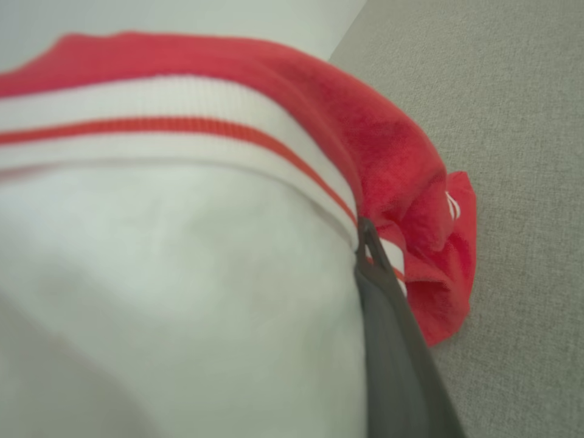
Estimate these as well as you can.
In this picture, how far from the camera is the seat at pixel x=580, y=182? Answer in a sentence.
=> I'd say 0.147 m.
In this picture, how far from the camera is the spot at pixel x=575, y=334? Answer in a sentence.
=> I'd say 0.119 m.
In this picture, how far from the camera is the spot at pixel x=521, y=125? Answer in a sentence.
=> I'd say 0.188 m.
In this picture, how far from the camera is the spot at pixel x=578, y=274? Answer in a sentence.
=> I'd say 0.129 m.
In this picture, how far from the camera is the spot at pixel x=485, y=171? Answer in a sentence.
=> I'd say 0.187 m.
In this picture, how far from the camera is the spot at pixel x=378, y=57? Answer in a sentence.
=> I'd say 0.352 m.
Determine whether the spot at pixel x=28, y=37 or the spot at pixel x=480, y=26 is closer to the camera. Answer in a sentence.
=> The spot at pixel x=480, y=26 is in front.
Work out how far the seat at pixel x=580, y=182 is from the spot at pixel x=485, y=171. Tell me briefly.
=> Just about 0.053 m.
